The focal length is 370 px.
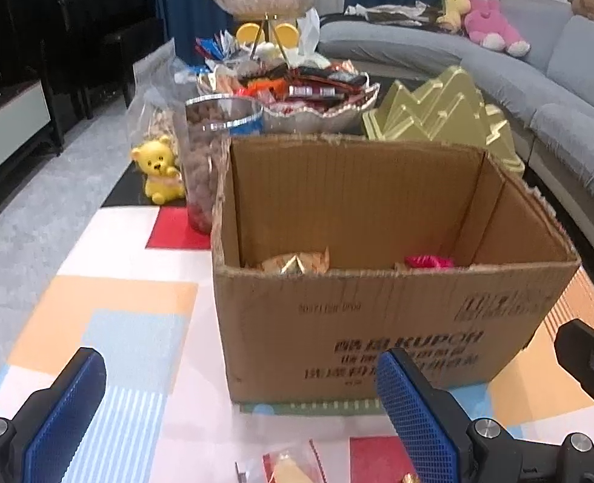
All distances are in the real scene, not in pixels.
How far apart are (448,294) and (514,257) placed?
5.07 inches

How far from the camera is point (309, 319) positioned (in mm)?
196

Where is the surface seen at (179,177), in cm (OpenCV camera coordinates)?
(-15.3, -8.5, 47.0)

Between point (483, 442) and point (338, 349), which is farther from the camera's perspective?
point (338, 349)

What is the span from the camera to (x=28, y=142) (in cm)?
123.9

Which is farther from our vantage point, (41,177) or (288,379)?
(41,177)

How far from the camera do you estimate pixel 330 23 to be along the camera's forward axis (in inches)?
74.13

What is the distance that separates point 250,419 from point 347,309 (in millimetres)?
138

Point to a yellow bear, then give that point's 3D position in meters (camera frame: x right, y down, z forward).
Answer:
(160, 172), at (-0.173, -0.090, 0.450)

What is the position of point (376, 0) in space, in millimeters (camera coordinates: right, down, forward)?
(623, -1687, 2212)

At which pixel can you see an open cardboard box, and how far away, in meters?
(371, 323), 0.204 meters

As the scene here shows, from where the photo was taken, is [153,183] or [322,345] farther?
[153,183]

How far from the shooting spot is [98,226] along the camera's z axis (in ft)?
1.43

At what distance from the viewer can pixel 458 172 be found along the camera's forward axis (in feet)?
1.03

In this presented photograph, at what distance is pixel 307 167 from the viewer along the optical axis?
30.1 cm

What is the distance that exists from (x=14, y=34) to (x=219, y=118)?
1.57 metres

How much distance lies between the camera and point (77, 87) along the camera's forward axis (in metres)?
1.66

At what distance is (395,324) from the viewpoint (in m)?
0.21

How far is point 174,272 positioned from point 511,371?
36.2 cm
